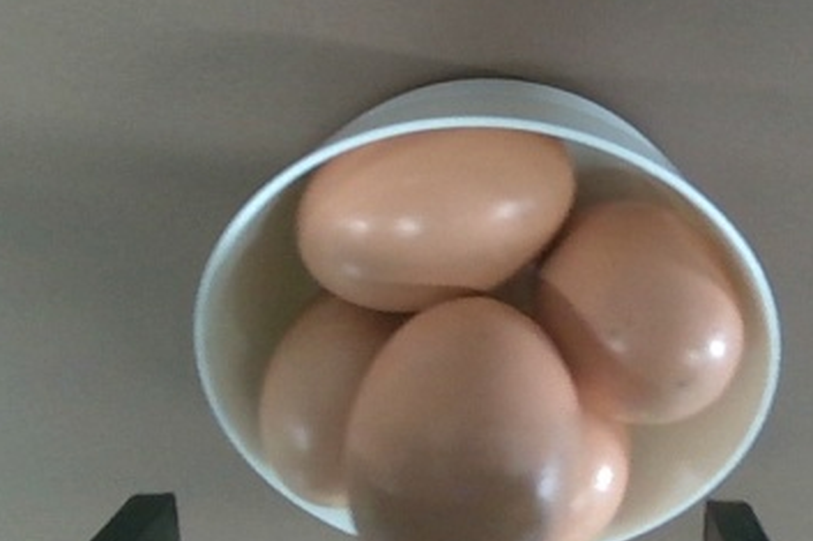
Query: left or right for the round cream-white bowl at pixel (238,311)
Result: Left.
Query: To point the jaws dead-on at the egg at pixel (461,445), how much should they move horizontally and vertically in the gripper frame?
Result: 0.2 cm to the right, 1.4 cm up.
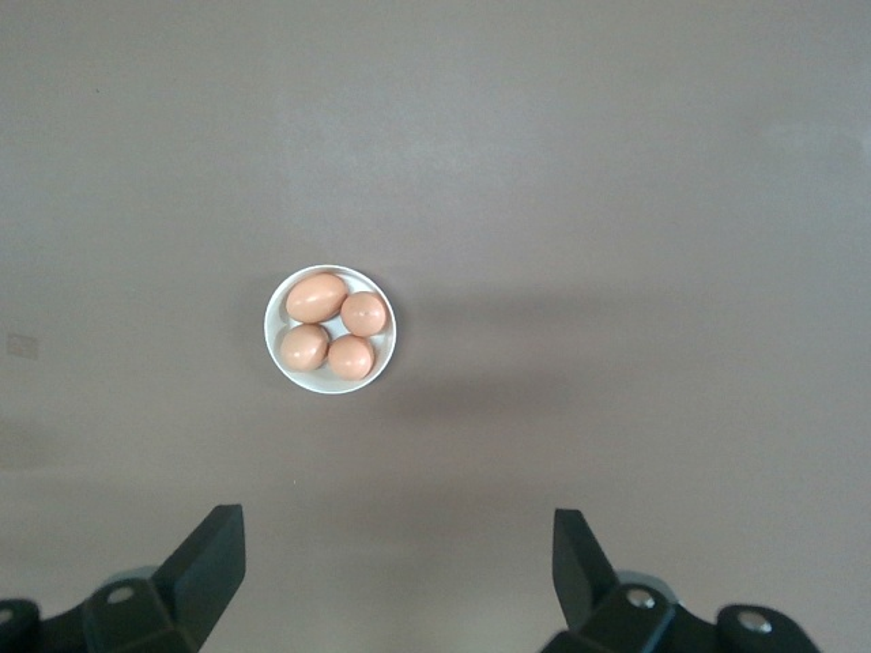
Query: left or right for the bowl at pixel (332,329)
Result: Left.
